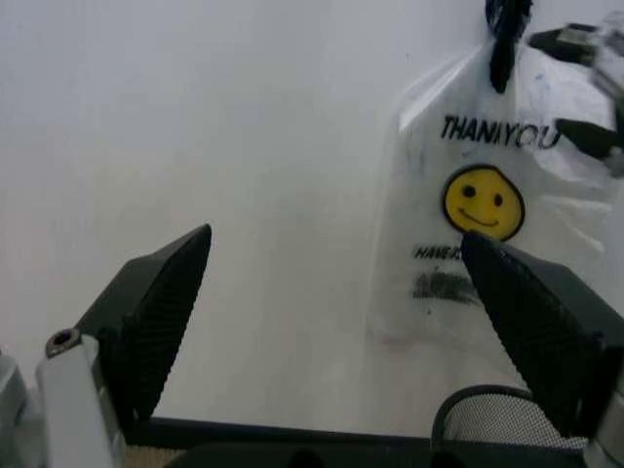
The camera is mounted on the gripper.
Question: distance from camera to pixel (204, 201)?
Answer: about 49.4 centimeters

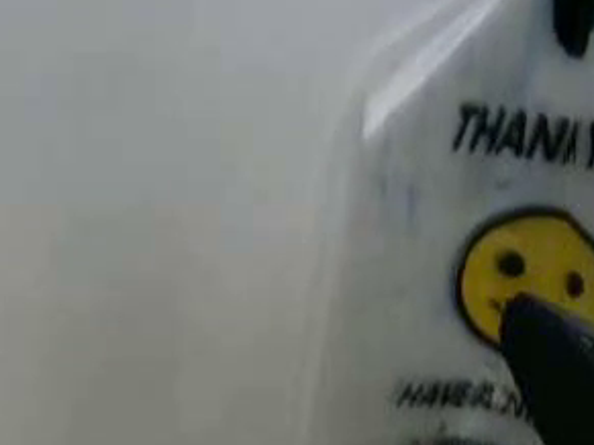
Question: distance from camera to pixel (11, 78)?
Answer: about 42.5 centimeters

